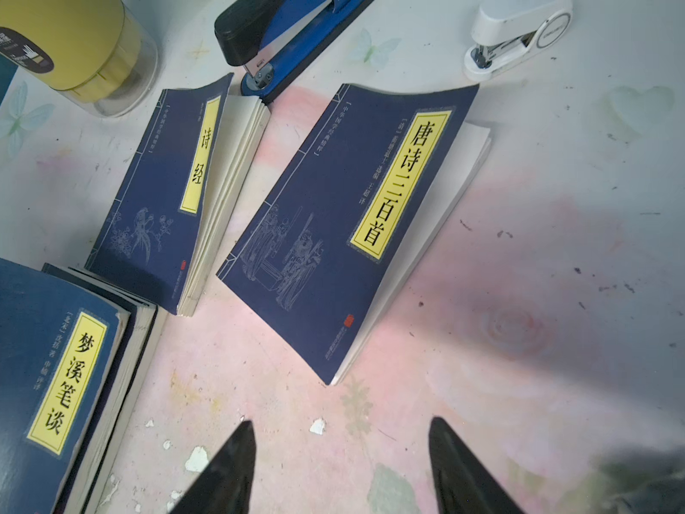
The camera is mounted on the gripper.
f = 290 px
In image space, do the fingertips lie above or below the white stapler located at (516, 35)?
below

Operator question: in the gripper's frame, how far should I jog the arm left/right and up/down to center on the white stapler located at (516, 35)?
right: 12.4 centimeters, up: 12.9 centimeters

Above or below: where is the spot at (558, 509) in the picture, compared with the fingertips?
below

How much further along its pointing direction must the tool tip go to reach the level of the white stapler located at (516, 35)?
around 17.7 centimeters

